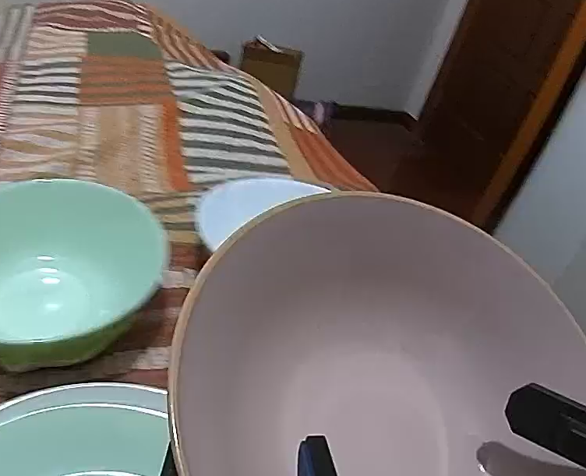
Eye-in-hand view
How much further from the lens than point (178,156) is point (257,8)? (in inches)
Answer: 48.2
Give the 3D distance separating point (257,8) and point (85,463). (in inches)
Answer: 72.2
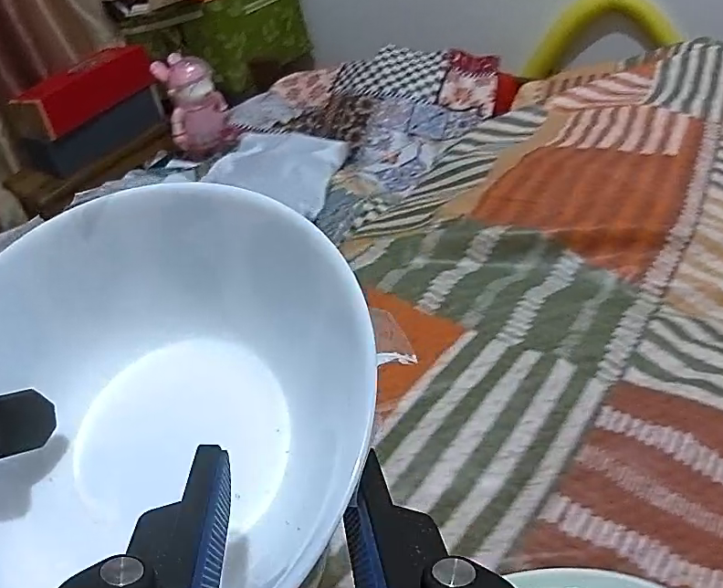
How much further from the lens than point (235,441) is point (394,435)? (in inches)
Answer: 6.1
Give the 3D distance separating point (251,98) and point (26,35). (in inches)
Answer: 31.8
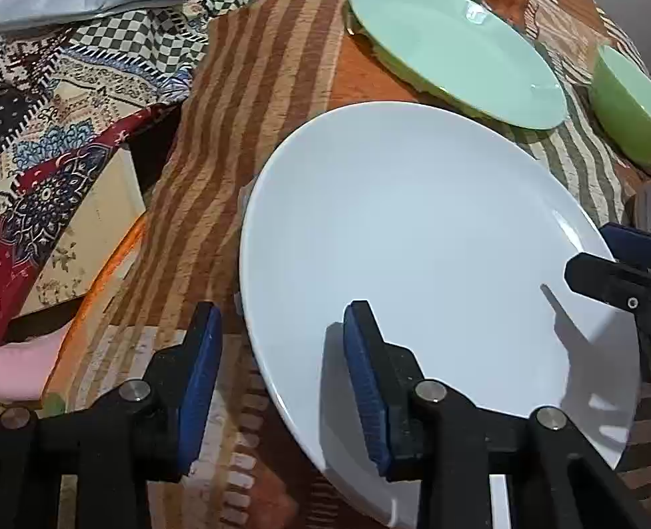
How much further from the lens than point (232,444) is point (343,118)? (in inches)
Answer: 1.5
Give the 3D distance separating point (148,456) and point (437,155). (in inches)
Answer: 6.6
